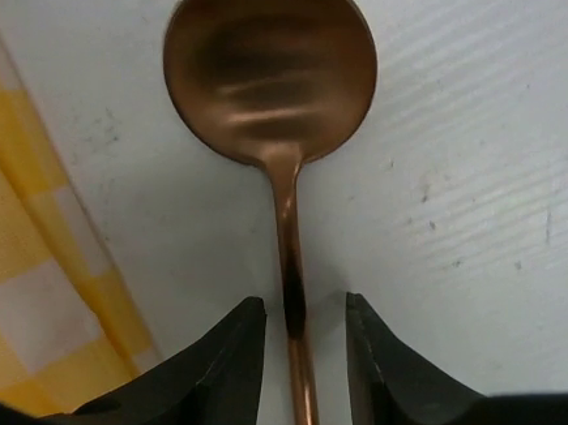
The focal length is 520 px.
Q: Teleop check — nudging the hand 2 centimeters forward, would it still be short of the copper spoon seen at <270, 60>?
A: yes
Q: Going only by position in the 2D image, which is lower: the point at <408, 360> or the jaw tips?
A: the point at <408, 360>
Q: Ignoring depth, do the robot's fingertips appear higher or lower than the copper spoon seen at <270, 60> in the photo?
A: lower
